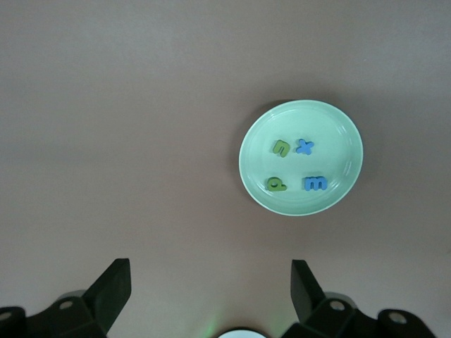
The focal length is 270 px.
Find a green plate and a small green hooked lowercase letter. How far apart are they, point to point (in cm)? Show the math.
Green plate: pixel (294, 176), depth: about 48.0 cm
Small green hooked lowercase letter: pixel (275, 184), depth: about 48.6 cm
Offset in the image plane: about 3.7 cm
Depth offset = 48.6 - 48.0 = 0.6 cm
Straight-line distance = sqrt(offset in the image plane^2 + depth offset^2) = sqrt(3.7^2 + 0.6^2) = 3.7 cm
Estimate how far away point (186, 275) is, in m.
0.573
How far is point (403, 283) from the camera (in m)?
0.559
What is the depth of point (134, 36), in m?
0.411
